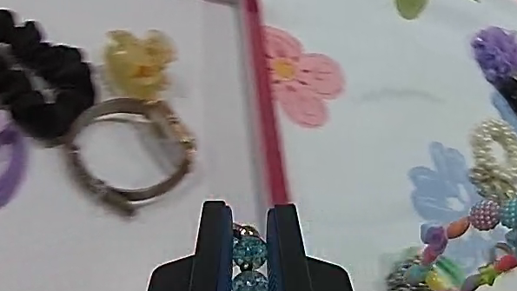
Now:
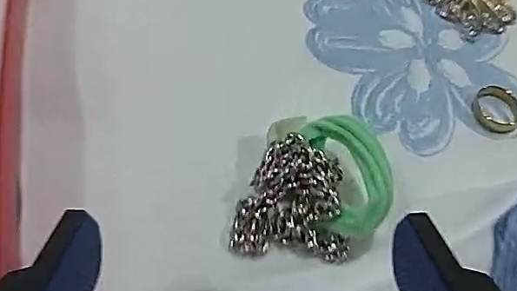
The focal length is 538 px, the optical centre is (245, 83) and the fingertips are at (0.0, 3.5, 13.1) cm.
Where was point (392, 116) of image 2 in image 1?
[450, 254]
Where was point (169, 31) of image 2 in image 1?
[338, 176]
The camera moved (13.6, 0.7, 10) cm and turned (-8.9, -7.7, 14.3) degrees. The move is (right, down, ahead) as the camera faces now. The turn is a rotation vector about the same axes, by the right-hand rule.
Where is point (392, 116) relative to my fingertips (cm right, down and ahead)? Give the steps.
Same point in image 1: (450, 254)
Lens distortion: too large to triangulate
Depth by eye ≈ 20.8 cm
Right of the camera = (x - centre x) * depth / focal length = (392 - 245) * 20.8 / 538 = 5.7 cm
Down from the camera = (y - centre y) * depth / focal length = (116 - 83) * 20.8 / 538 = 1.3 cm
From the fingertips = (right, down, depth) - fingertips = (5.7, 1.3, 20.8) - (0.0, 3.5, 13.1) = (5.7, -2.2, 7.7) cm
Would closing now pinch that exact spot? no
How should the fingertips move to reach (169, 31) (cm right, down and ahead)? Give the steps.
Same point in image 1: (338, 176)
Lens distortion: small
With the camera's turn undone = (338, 176) rotated by (8.9, 7.7, -14.3) degrees = (423, 59)
Disparity in x = 423 - 169 = 254 px
Pixels from centre = 423 - 245 = 178 px
Depth = (focal length * move right - pixels from centre * move ahead) / disparity = (538 * 13.6 - 178 * 10) / 254 = (7316.8 - 1780) / 254 = 5536.8 / 254 = 21.8 cm
Right of the camera = (x - centre x) * depth / focal length = (169 - 245) * 21.8 / 538 = -3.1 cm
Down from the camera = (y - centre y) * depth / focal length = (31 - 83) * 21.8 / 538 = -2.1 cm
From the fingertips = (right, down, depth) - fingertips = (-3.1, -2.1, 21.8) - (0.0, 3.5, 13.1) = (-3.1, -5.6, 8.7) cm
Would closing now pinch that exact spot? no
